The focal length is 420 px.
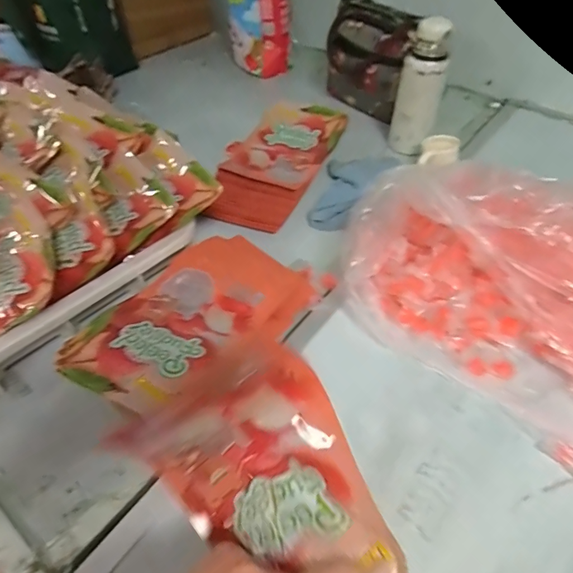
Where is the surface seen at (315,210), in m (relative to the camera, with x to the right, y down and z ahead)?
(0.046, -0.122, 0.681)

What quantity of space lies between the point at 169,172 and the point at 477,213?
1.346ft

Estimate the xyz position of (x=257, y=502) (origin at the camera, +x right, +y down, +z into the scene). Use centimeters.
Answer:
(-2.2, 16.1, 30.8)

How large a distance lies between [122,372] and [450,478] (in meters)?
0.357

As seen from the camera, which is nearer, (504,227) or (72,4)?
(504,227)

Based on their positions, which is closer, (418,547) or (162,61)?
(418,547)

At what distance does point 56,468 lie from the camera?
16.87 inches

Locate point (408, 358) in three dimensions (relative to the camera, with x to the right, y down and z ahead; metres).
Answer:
(0.143, 0.084, 0.490)

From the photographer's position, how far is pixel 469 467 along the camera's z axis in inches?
16.77

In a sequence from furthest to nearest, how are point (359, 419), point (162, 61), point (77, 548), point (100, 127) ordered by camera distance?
1. point (162, 61)
2. point (100, 127)
3. point (359, 419)
4. point (77, 548)

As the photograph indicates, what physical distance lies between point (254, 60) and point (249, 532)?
3.459ft

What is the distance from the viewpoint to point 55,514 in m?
0.395

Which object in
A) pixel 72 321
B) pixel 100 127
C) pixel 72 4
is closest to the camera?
pixel 72 321

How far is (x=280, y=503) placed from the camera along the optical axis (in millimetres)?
300

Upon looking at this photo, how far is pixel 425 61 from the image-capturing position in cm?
70.4

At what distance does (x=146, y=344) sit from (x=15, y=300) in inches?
6.09

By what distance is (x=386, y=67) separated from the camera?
0.830m

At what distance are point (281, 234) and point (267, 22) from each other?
617 mm

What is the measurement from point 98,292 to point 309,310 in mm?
262

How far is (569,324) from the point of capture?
0.456 m

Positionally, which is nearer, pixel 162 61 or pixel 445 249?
pixel 445 249

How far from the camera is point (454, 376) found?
18.80 inches

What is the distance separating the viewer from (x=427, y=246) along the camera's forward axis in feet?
1.861
